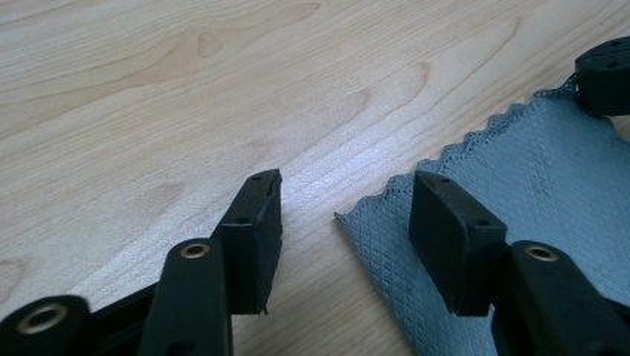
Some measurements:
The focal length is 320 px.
depth from camera for the cloth located at (535, 171) Answer: Approx. 0.107 meters.
Tell me the distance from the viewpoint to the point at (418, 175). Answer: Approx. 0.090 meters.
Is the point at (535, 40) nearer than 0.21 meters to the camera or not? Yes or no? Answer: Yes.
From this vantage point, how far off is the point at (433, 333)? Answer: Approx. 0.082 meters.
